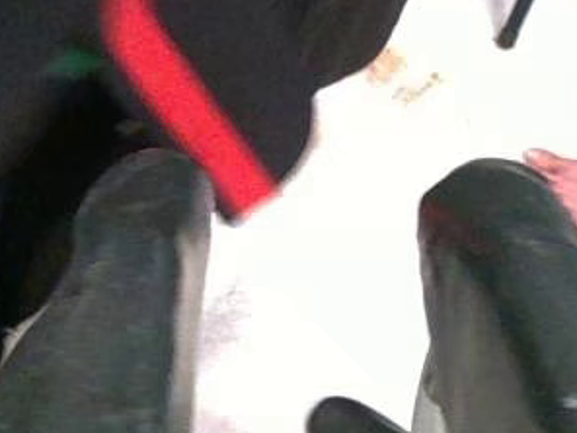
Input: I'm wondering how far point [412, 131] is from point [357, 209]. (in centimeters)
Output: 12.6 centimeters.
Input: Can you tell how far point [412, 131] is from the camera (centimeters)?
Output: 91.3 centimeters.
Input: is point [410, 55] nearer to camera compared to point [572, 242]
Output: Nope.
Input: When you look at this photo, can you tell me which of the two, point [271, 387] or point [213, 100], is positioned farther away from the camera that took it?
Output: Point [271, 387].
